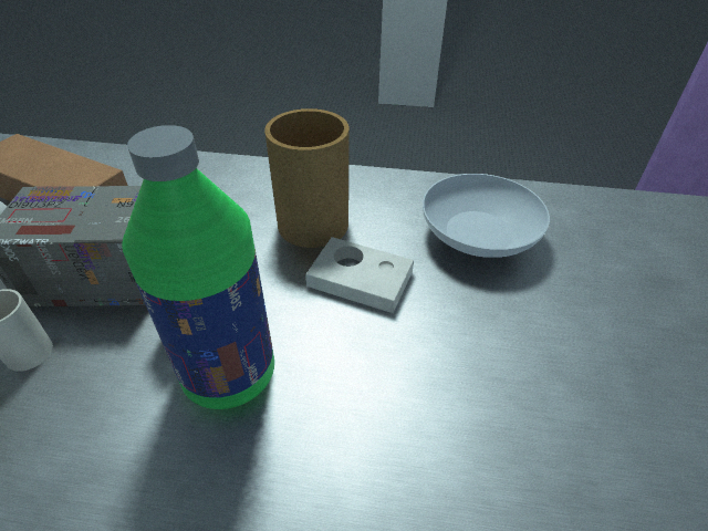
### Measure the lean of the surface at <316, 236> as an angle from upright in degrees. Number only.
0

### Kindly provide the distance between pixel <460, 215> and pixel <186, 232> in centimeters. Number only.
31.0

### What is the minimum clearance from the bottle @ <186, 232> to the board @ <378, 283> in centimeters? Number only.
6.4

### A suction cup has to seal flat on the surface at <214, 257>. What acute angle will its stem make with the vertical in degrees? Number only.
60

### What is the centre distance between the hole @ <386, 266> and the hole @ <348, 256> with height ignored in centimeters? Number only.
3.5

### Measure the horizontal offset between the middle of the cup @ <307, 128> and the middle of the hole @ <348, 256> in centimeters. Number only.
7.2

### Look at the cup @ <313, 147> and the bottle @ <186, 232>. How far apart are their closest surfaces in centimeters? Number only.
10.6

